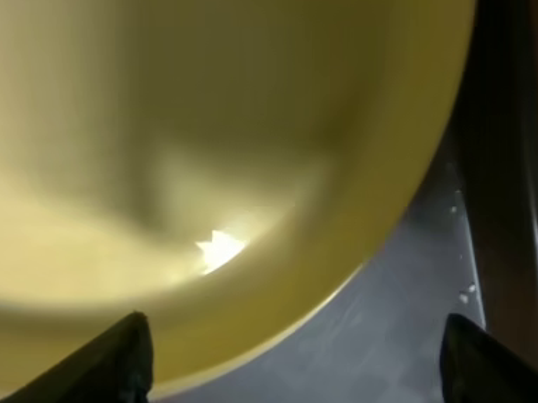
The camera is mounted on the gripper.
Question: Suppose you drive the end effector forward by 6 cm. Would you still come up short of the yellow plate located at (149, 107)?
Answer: no

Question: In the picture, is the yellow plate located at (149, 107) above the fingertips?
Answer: yes

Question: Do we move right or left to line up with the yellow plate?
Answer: left

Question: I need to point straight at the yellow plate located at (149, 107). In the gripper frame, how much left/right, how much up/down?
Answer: left by 3.4 cm and up by 4.3 cm

